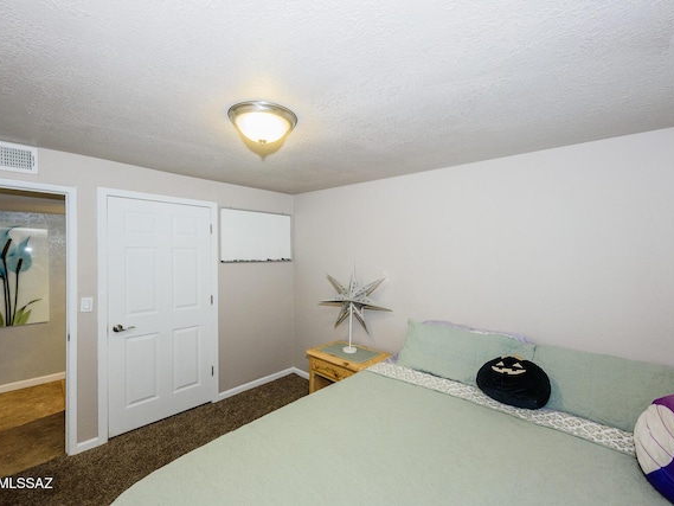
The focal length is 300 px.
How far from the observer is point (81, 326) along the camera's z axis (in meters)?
2.30

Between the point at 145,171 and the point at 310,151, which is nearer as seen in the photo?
the point at 310,151

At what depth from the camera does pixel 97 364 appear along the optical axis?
238cm

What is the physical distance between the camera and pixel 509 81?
130cm

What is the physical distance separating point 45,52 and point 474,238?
2.74 m

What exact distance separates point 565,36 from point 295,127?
1.25 meters

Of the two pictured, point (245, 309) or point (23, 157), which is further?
point (245, 309)

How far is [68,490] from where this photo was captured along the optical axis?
75.5 inches

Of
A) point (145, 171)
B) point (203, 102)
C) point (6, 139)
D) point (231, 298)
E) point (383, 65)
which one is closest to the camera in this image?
point (383, 65)

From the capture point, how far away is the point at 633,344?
6.34 feet

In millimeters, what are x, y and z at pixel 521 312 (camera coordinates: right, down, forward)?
(1407, 452, 2323)

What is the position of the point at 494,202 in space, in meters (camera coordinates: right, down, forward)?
(1.26, -0.41, 2.44)

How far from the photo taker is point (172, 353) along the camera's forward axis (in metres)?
2.83

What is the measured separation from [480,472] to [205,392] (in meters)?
2.69

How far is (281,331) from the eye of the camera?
3.78 m

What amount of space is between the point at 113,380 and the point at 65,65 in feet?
7.89

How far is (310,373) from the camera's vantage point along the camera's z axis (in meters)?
2.97

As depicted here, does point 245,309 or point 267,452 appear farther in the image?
point 245,309

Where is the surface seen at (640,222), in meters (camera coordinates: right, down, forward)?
(1.88, -0.19, 1.91)

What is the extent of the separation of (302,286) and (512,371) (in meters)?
2.48

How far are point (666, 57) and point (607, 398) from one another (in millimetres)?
1670

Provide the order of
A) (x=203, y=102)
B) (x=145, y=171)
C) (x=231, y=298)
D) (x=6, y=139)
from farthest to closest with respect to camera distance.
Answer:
(x=231, y=298) → (x=145, y=171) → (x=6, y=139) → (x=203, y=102)

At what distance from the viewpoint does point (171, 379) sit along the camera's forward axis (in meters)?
2.82
